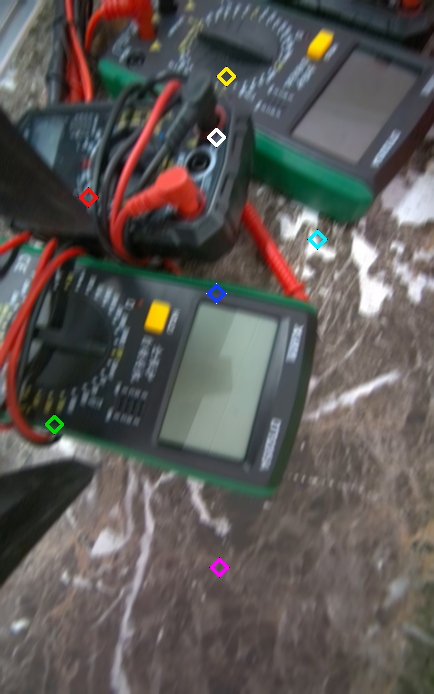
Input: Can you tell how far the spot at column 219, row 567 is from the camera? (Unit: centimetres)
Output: 11.8 cm.
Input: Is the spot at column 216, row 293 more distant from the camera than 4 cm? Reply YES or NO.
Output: YES.
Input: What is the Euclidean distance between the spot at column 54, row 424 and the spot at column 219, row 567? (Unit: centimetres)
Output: 10.1 cm.
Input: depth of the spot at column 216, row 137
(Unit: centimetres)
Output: 9.6 cm.
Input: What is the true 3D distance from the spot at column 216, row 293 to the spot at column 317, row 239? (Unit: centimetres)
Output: 8.0 cm.
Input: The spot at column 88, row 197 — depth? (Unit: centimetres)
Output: 10.6 cm.
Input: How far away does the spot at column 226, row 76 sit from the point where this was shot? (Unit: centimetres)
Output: 12.8 cm.
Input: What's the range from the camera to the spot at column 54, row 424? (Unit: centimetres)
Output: 9.4 cm.
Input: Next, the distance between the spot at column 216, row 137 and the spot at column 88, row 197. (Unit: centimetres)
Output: 5.6 cm.
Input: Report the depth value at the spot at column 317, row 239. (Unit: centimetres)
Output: 14.0 cm.
